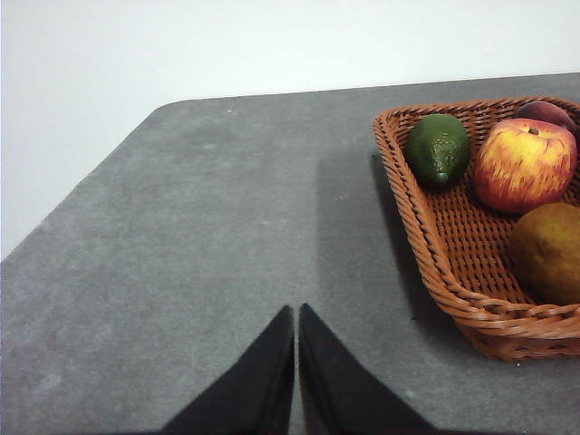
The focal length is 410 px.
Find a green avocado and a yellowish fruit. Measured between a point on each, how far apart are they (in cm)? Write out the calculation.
Green avocado: at (437, 148), depth: about 34.8 cm
Yellowish fruit: at (546, 253), depth: about 24.3 cm
Difference across the image: about 8.5 cm
Depth difference = 34.8 - 24.3 = 10.5 cm
Straight-line distance = sqrt(difference across the image^2 + depth difference^2) = sqrt(8.5^2 + 10.5^2) = 13.5 cm
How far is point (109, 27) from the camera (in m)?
0.662
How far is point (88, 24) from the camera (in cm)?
65.9
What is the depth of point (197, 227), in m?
0.377
